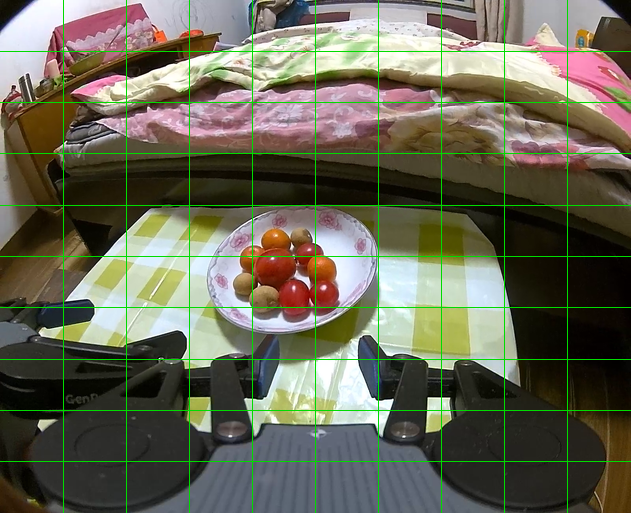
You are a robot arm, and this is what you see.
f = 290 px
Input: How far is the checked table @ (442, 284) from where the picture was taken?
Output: 29 cm
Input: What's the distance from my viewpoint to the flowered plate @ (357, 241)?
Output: 32 cm
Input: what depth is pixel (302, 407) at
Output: 23 cm
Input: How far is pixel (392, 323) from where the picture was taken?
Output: 27 cm
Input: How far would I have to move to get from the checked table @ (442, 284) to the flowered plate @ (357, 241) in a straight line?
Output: 10 cm
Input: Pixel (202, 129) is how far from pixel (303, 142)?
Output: 16 cm
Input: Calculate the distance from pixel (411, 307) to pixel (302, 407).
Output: 14 cm
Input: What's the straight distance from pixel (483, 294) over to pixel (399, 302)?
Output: 9 cm
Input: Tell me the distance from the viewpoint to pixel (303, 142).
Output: 31 cm
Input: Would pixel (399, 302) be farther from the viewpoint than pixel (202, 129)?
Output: No
